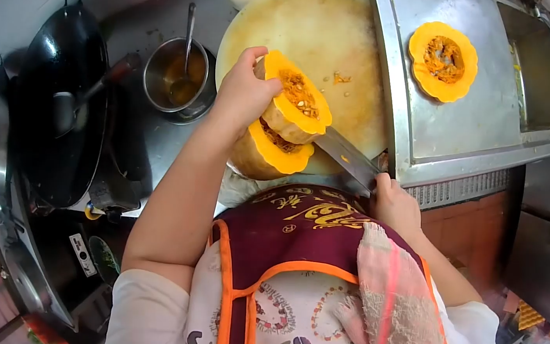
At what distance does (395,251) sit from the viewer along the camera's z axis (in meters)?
0.179

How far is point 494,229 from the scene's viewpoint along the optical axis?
1176 mm

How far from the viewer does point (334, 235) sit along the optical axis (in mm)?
226

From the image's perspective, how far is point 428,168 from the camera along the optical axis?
379mm

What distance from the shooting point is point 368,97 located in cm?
41.5

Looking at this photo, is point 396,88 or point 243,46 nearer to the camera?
point 396,88

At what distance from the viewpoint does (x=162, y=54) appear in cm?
43.8

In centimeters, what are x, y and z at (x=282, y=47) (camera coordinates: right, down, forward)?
(1.2, -23.3, 41.2)

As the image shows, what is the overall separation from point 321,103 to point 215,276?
31.7cm

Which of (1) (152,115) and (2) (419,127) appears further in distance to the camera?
(1) (152,115)

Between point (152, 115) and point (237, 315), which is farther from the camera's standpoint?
point (152, 115)

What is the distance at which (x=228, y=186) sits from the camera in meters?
0.507

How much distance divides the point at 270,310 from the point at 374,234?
0.355 ft

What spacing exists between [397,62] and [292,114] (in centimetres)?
22.4

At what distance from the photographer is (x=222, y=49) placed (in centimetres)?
42.4

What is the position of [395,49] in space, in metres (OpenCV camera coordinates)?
(0.209, -0.209, 0.341)

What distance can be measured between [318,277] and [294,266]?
3.8 centimetres

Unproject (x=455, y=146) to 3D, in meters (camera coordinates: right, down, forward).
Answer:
(0.355, -0.040, 0.376)

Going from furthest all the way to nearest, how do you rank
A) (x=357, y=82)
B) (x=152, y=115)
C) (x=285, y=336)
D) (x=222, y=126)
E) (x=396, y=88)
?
(x=152, y=115) > (x=357, y=82) > (x=396, y=88) > (x=222, y=126) > (x=285, y=336)

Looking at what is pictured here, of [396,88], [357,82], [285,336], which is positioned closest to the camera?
[285,336]

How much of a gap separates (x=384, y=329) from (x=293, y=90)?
13.71 inches

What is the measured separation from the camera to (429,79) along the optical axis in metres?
0.338

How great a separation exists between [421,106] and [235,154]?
1.117 ft
